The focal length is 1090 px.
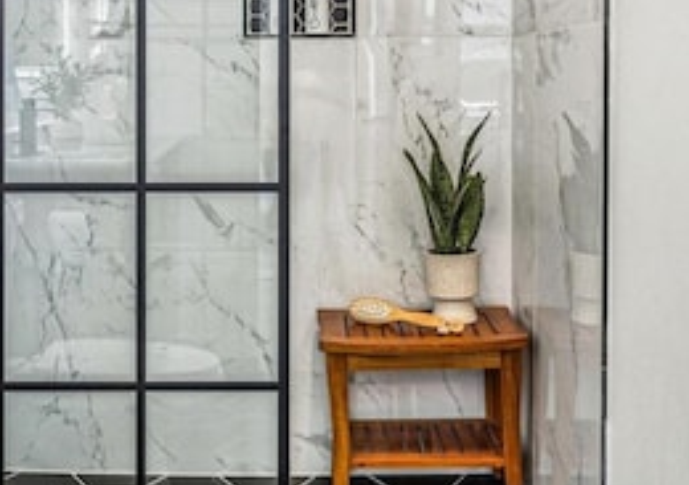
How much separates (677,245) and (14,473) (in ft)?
4.06

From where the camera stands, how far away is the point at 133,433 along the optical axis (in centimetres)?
204

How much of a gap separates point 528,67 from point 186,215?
1.00 m

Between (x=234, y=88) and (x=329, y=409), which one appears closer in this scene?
(x=234, y=88)

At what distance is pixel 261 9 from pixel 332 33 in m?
0.77

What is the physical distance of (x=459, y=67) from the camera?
273cm

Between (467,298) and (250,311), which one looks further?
(467,298)

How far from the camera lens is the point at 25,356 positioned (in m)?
2.00

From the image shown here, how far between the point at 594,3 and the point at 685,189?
0.56 metres

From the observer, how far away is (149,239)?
1.99 meters

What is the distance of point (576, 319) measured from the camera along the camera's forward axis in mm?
2181

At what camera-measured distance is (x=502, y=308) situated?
2.77m

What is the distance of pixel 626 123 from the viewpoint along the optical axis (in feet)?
5.99

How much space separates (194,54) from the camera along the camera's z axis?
1.95m

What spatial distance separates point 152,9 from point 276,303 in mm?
588

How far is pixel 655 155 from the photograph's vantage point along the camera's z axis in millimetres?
1692

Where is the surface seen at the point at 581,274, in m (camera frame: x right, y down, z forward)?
(0.45, 0.06, 2.14)

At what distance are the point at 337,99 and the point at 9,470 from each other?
3.95 ft

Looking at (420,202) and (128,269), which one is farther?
(420,202)

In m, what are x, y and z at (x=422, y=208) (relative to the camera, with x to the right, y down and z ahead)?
(0.19, -0.09, 2.76)

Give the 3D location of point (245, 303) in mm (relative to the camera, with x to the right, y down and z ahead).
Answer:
(-186, 110, 2033)
